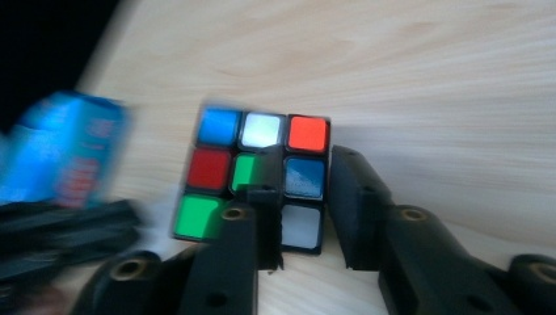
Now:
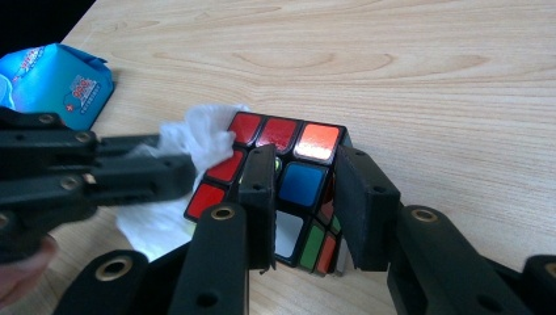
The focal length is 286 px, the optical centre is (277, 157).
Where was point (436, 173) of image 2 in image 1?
[390, 146]
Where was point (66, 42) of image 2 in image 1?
[97, 91]
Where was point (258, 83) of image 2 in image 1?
[241, 93]
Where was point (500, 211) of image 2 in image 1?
[447, 171]
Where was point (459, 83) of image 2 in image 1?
[407, 54]
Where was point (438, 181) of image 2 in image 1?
[392, 153]
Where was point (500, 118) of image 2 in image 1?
[445, 80]
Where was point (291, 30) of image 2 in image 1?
[263, 38]
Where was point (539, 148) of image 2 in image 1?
[481, 103]
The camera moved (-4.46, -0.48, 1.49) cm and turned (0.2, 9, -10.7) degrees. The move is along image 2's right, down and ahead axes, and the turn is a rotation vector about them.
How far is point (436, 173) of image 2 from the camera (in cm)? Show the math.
Same point in image 1: (390, 146)
Lens distortion: small
With the camera's turn undone = (390, 146) rotated by (-0.2, -9, 10.7) degrees = (341, 164)
Parallax in x = 341 - 436 = -95 px
Pixels from centre = 341 - 277 = 64 px
Depth = (focal length * move right - pixels from centre * move ahead) / parallax = (286 * (-4.46) - 64 * 1.49) / (-95) = (-1275.56 - 95.36) / (-95) = -1370.92 / (-95) = 14.4 cm
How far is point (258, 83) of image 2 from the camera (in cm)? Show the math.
Same point in image 1: (241, 93)
Lens distortion: small
With the camera's turn undone = (241, 93) rotated by (-0.2, -9, 10.7) degrees = (207, 82)
Parallax in x = 207 - 258 = -51 px
Pixels from centre = 207 - 277 = -70 px
Depth = (focal length * move right - pixels from centre * move ahead) / parallax = (286 * (-4.46) - (-70) * 1.49) / (-51) = (-1275.56 - (-104.3)) / (-51) = -1171.26 / (-51) = 23.0 cm
